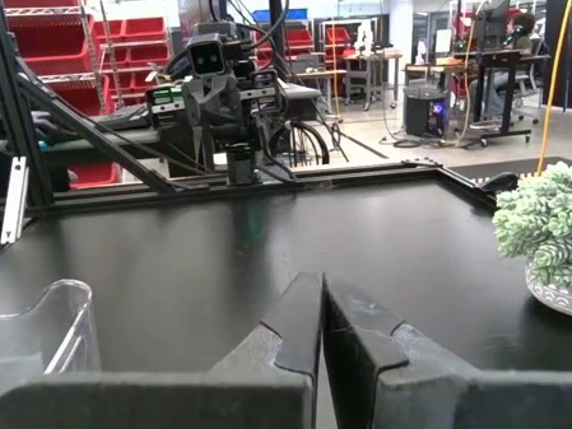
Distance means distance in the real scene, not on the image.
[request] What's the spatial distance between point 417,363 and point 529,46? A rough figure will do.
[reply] 5.1 metres.
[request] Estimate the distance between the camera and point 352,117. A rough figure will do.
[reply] 4.9 metres.
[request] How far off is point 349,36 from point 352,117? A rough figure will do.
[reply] 0.9 metres.
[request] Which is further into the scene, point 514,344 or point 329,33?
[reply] Point 329,33.
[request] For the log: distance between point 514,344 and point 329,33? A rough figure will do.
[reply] 4.6 metres.
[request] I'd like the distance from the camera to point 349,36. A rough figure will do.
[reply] 4.6 metres.
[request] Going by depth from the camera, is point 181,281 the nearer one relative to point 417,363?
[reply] No.
